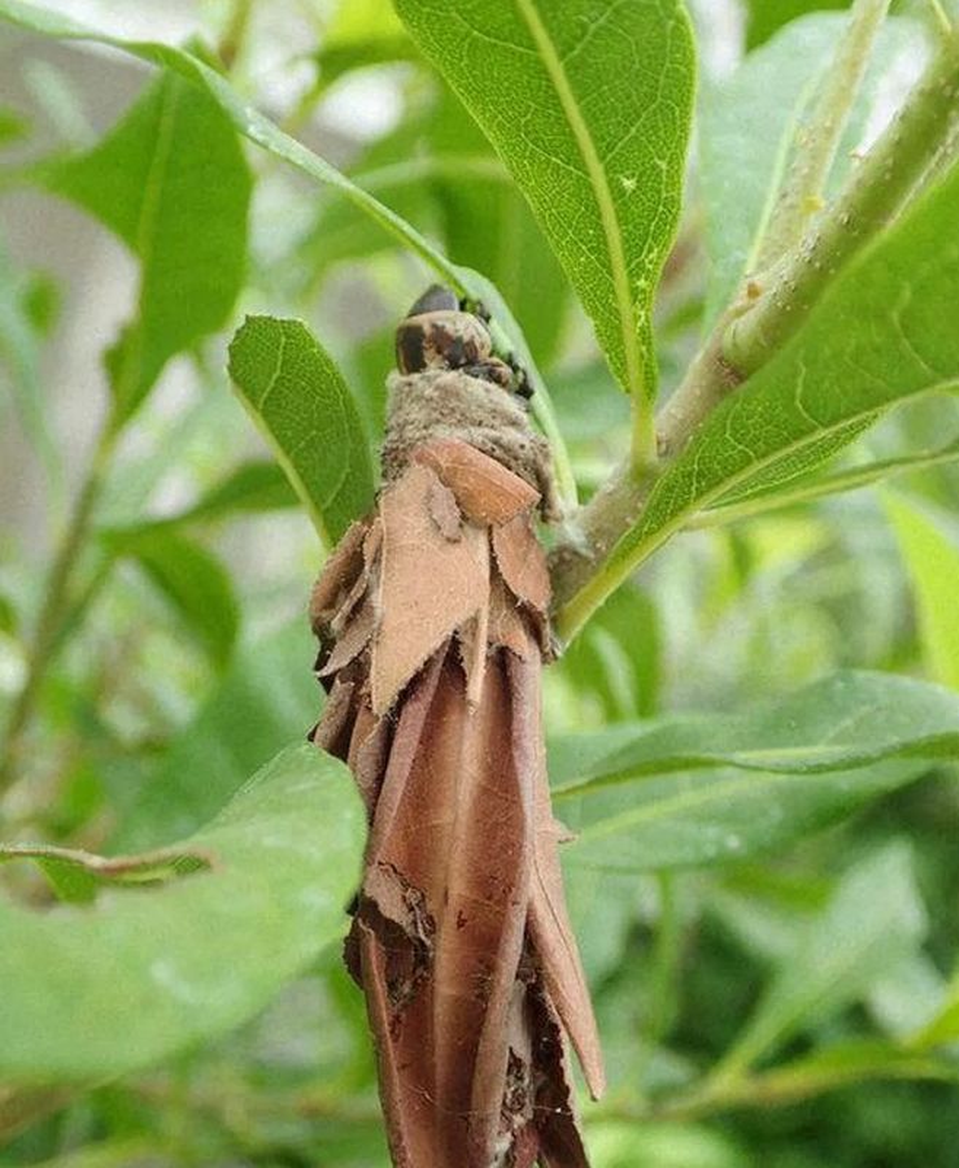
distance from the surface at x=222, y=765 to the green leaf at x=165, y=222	3.7 centimetres
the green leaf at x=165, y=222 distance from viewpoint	14.1 centimetres
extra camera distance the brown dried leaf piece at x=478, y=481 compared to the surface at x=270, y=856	2.2 centimetres
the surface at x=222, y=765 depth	14.5 centimetres
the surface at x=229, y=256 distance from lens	14.1 centimetres
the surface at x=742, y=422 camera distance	9.8 centimetres
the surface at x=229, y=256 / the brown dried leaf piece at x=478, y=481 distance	4.4 centimetres
